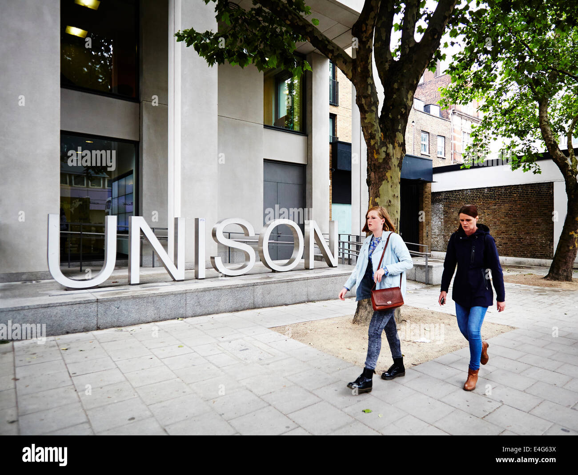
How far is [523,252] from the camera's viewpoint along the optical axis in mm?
18406

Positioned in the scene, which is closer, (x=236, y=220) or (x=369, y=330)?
(x=369, y=330)

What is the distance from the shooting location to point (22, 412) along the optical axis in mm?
3348

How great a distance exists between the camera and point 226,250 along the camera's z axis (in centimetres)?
1244

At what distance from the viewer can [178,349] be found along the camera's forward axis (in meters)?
5.18

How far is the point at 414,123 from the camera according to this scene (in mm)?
27047

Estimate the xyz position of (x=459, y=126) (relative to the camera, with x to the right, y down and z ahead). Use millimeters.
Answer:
(15297, -9966, 32594)

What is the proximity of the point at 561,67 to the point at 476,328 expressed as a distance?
1142cm

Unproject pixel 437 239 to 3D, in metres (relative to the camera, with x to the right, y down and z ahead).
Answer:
(9.04, 0.12, 22.14)

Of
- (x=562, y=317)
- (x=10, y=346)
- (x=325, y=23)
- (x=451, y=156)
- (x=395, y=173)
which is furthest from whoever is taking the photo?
(x=451, y=156)

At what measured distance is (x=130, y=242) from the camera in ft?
22.3

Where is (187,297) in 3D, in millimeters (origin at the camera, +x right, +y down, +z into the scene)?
(-1948, 1155, 6984)

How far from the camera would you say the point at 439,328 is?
6.55m

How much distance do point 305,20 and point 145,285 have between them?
573cm

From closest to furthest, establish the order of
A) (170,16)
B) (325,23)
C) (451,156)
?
1. (170,16)
2. (325,23)
3. (451,156)

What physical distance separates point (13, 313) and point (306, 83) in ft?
45.7

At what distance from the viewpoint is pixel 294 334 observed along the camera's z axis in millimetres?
6090

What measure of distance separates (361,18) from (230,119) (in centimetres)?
755

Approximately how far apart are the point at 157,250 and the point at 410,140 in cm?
2381

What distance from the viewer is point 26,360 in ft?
15.2

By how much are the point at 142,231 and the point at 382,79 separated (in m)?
5.27

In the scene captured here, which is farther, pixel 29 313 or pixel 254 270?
pixel 254 270
